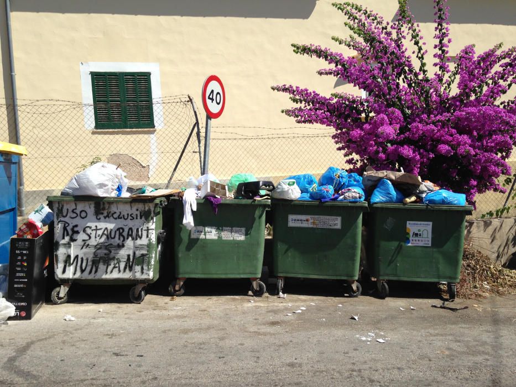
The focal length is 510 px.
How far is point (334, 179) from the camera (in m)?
5.887
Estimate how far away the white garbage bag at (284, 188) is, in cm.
557.8
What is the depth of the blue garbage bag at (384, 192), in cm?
564.5
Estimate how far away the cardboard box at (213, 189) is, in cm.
551.2
